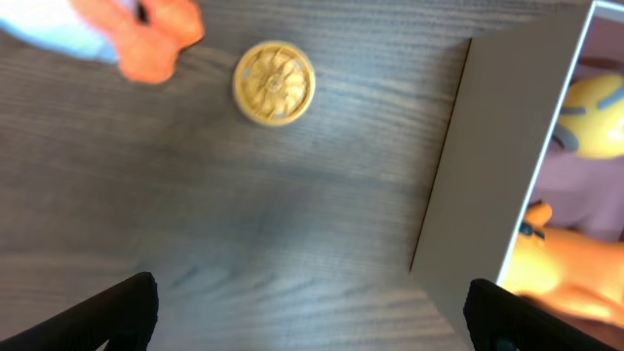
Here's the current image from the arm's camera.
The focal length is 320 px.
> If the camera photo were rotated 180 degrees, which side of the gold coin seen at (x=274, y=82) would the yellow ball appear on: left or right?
left
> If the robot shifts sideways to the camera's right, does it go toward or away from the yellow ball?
toward
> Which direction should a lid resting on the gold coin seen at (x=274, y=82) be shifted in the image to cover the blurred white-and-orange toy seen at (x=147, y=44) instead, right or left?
left
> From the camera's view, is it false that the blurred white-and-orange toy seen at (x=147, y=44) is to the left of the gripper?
no
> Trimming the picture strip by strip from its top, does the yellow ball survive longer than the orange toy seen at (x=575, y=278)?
no
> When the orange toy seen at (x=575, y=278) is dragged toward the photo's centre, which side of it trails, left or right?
right
